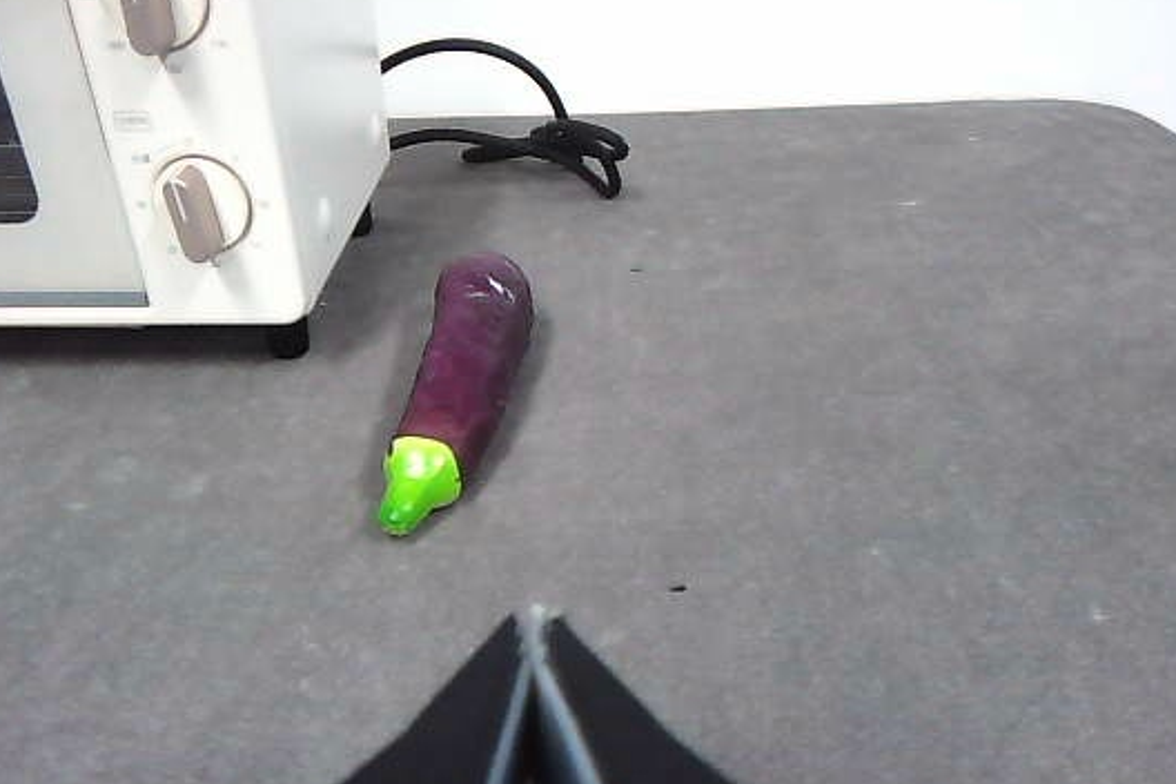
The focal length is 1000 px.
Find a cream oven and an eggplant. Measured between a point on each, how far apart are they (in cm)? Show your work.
Cream oven: at (90, 119), depth ≈ 37.1 cm
Eggplant: at (471, 359), depth ≈ 37.5 cm
Offset in the image plane ≈ 16.5 cm
Depth offset = 37.5 - 37.1 = 0.4 cm
Straight-line distance = √(offset in the image plane² + depth offset²) = √(16.5² + 0.4²) = 16.5 cm
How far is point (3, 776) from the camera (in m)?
0.262
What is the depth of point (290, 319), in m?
0.414
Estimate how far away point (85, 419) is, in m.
0.407
